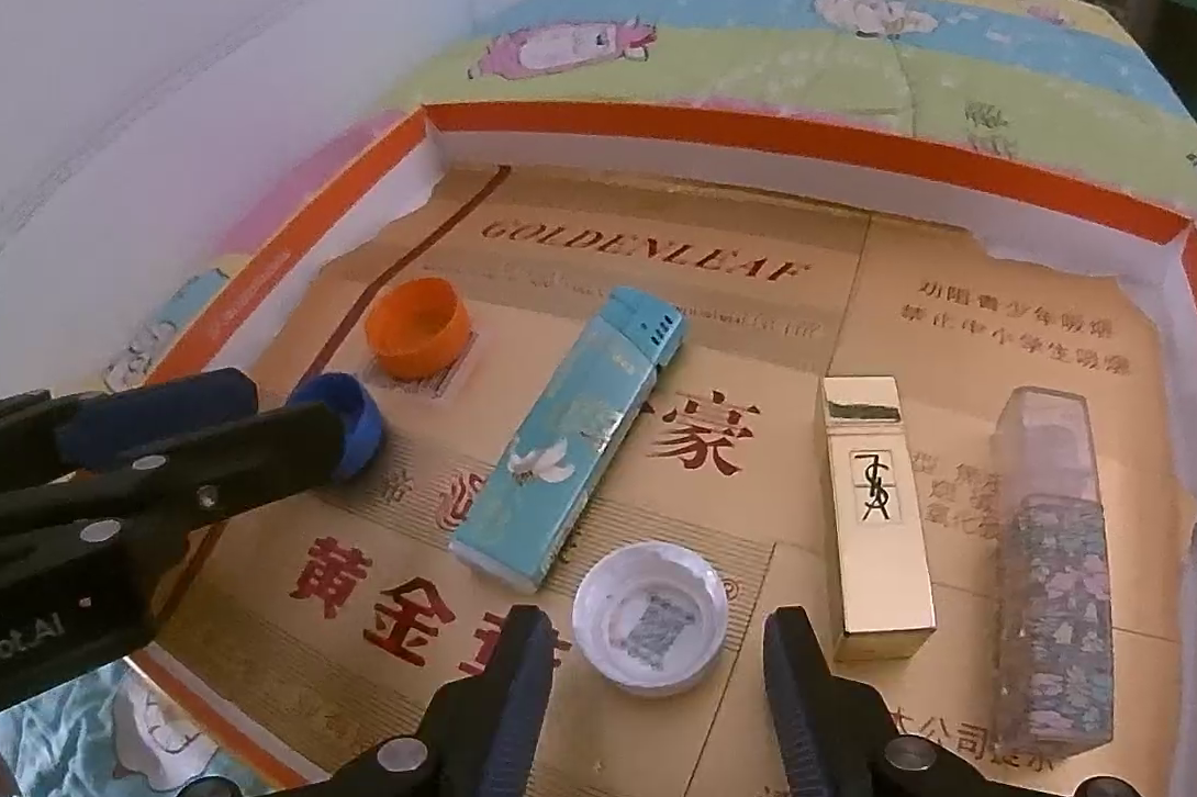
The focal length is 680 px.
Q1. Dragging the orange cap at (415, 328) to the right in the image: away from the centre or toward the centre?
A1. Toward the centre.

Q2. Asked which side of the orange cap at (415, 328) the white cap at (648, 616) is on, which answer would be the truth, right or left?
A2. Right.

